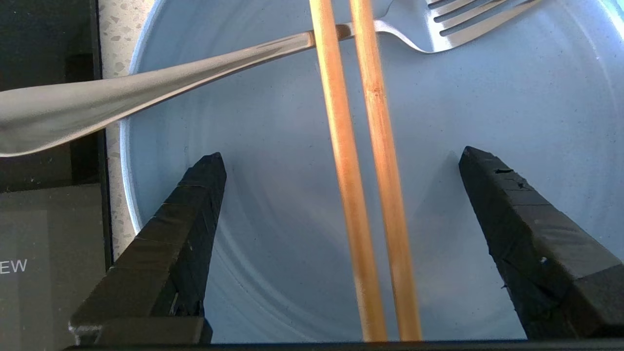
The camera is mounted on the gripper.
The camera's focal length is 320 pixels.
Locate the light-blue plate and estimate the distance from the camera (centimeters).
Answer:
(272, 205), 13.0 cm
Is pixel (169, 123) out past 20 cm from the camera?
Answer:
No.
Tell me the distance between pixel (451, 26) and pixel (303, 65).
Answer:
Approx. 6.4 cm.
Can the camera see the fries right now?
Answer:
No.
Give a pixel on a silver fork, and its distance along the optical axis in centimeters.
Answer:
(196, 66), 11.2 cm
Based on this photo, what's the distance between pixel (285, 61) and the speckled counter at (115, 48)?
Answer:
Approx. 7.3 cm.
